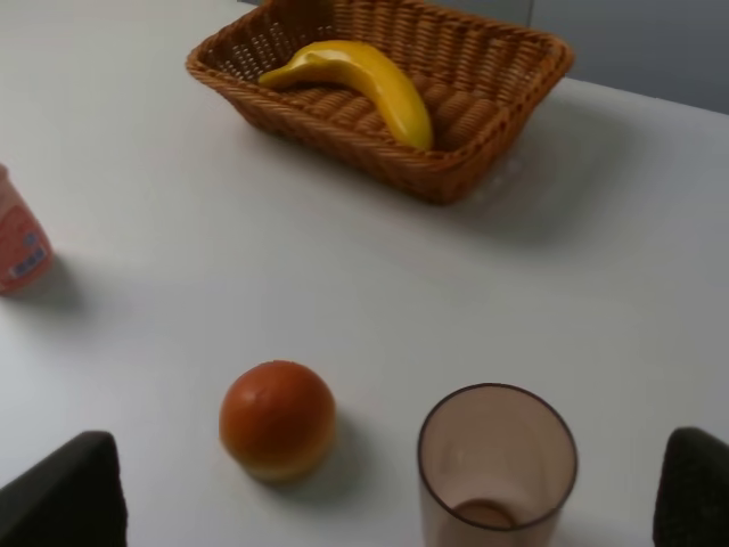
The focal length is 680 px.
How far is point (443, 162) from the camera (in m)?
0.48
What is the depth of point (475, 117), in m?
0.60
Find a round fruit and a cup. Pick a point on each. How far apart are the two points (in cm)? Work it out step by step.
Round fruit: at (279, 418), depth: about 36.8 cm
Cup: at (498, 467), depth: about 35.7 cm
Gap across the image: about 11.7 cm
Depth gap = 36.8 - 35.7 = 1.1 cm
Straight-line distance = sqrt(gap across the image^2 + depth gap^2) = sqrt(11.7^2 + 1.1^2) = 11.8 cm
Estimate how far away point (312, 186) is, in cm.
57.4
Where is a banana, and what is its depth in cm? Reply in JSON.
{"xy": [365, 80], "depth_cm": 60.1}
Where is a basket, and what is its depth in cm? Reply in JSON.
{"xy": [501, 149], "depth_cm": 55.2}
